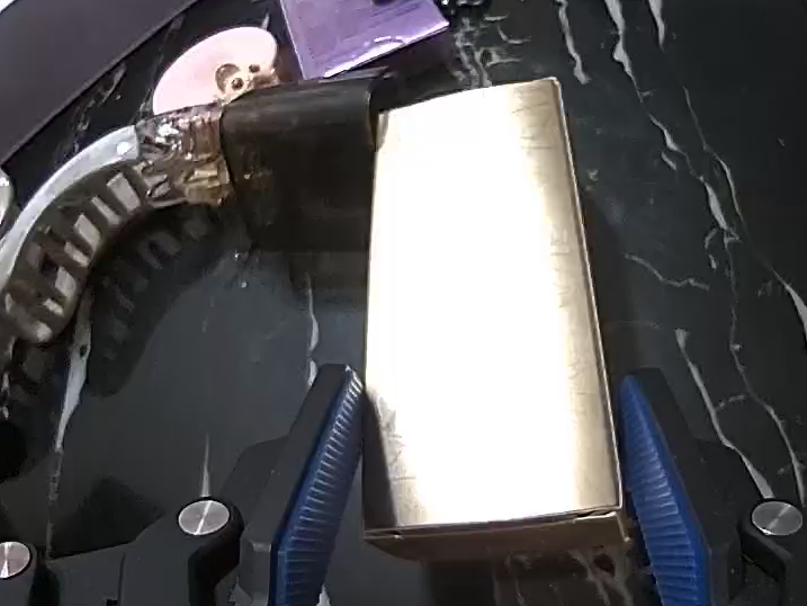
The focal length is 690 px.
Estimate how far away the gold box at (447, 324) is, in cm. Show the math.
Actual span ~ 4.3 cm
Opposite edges: (365, 333), (597, 310)
Apparent span = sqrt((597 - 365)**2 + (333 - 310)**2) = 233 px
Distance from the camera = focal length * actual span / apparent span = 690 * 4.3 / 233 = 12.7 cm
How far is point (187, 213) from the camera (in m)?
0.216
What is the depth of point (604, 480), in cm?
10.0
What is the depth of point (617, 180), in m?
0.189
